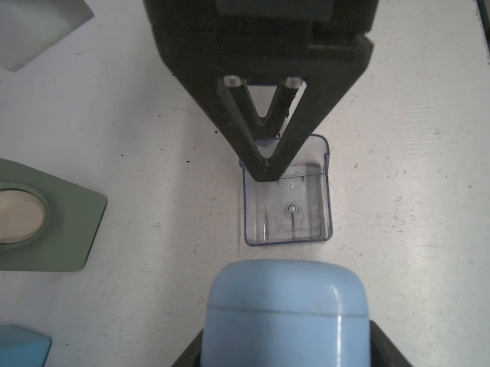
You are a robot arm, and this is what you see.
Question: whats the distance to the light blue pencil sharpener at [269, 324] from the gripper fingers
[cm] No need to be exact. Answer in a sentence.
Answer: The straight-line distance between the gripper tips and the light blue pencil sharpener at [269, 324] is 3 cm.

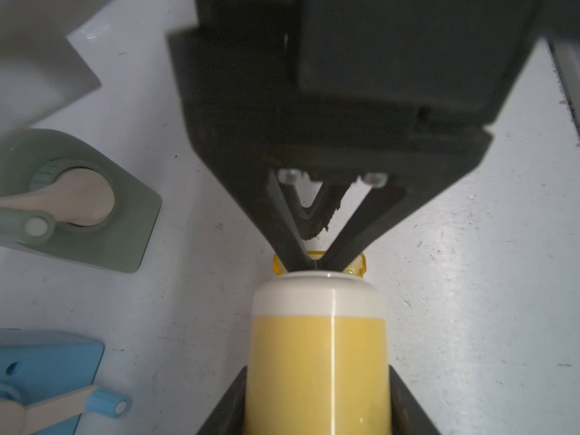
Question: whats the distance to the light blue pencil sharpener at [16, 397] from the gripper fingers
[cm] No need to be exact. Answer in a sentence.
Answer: The straight-line distance between the gripper tips and the light blue pencil sharpener at [16, 397] is 13 cm.

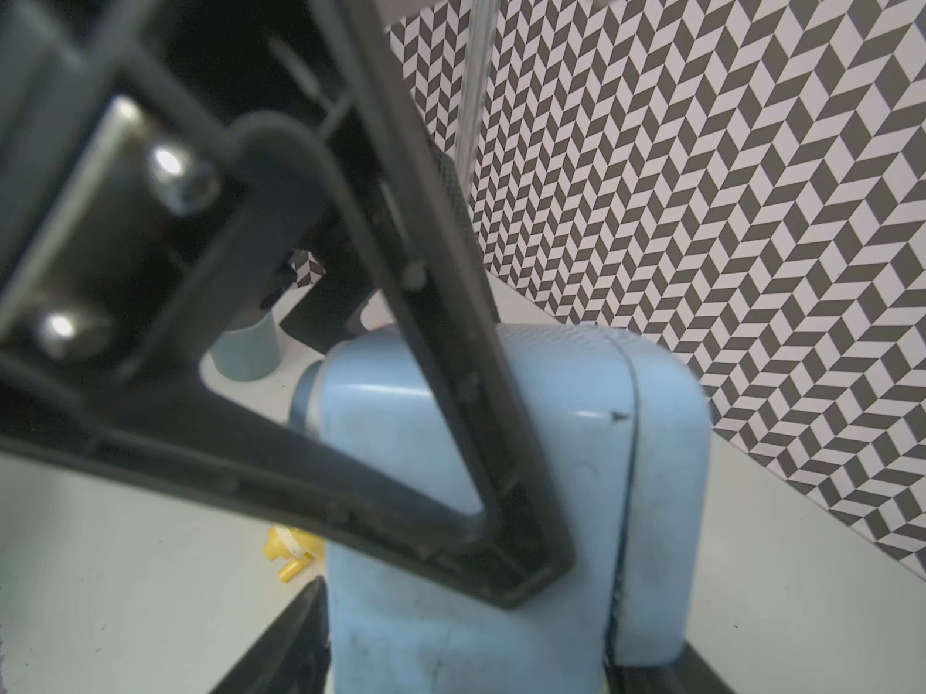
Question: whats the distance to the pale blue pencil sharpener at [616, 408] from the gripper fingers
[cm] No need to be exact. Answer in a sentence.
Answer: The straight-line distance between the gripper tips and the pale blue pencil sharpener at [616, 408] is 6 cm.

